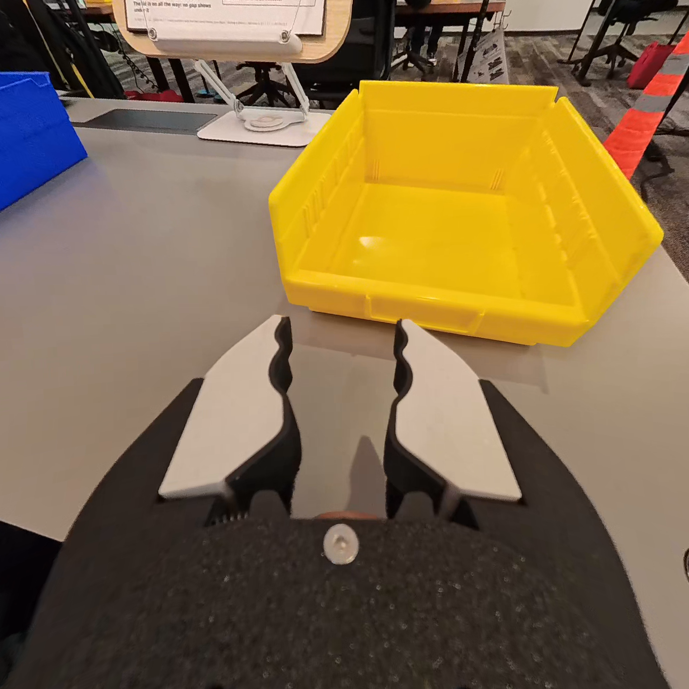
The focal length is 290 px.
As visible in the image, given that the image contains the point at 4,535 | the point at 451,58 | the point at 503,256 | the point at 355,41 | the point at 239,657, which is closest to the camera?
the point at 239,657

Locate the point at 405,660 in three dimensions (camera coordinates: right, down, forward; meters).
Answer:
(0.008, 0.042, 0.038)

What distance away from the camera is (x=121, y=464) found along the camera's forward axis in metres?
0.065

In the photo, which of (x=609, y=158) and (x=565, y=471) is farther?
(x=609, y=158)

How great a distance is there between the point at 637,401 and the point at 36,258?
1.866 feet

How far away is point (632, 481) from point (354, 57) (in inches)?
76.67

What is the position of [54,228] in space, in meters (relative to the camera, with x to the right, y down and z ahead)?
(-0.355, -0.142, 0.354)

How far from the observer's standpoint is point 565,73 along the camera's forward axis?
3.222 metres

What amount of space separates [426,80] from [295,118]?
378.3 cm

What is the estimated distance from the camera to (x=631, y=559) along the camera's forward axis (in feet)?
0.489

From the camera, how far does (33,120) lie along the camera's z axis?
1.313 ft

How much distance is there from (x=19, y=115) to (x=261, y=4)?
13.80 inches

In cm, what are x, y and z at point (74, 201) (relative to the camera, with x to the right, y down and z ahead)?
(-36.6, -19.3, 39.2)

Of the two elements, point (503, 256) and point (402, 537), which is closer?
point (402, 537)

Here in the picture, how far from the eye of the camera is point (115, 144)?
516 mm

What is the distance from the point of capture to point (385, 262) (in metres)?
0.298

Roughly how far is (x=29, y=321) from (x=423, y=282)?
1.188 feet

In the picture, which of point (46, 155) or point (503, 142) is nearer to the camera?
point (503, 142)

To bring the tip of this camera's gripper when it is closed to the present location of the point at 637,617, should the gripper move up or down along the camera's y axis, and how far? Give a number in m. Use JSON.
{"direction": "down", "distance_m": 0.053}

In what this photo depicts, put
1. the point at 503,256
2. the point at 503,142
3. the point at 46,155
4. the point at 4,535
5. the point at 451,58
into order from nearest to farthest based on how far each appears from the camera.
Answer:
the point at 4,535 → the point at 503,256 → the point at 503,142 → the point at 46,155 → the point at 451,58

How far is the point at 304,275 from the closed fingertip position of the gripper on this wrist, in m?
0.085

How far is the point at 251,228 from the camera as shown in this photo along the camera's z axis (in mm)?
344

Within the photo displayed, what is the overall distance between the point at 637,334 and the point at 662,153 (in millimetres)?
2850

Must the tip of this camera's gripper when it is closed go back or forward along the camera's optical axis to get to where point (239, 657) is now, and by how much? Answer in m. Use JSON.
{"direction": "back", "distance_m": 0.105}

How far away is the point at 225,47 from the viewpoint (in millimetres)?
393

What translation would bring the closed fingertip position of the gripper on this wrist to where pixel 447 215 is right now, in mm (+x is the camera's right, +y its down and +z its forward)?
(124, -145, 205)

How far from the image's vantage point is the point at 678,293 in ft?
0.856
